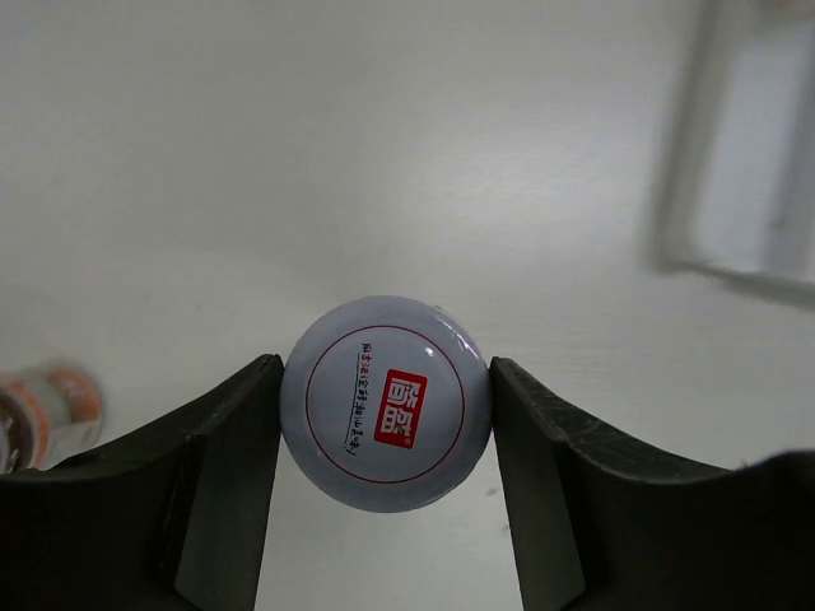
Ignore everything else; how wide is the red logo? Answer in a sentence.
Measured across, the red logo comes to 0.4 inches.
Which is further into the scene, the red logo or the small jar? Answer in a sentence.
Between the red logo and the small jar, the more distant from the lens is the small jar.
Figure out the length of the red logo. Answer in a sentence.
Judging from the image, the red logo is about 0.8 inches long.
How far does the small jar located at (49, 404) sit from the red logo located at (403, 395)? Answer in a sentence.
As the crow flies, the red logo located at (403, 395) to the small jar located at (49, 404) is 8.6 inches.
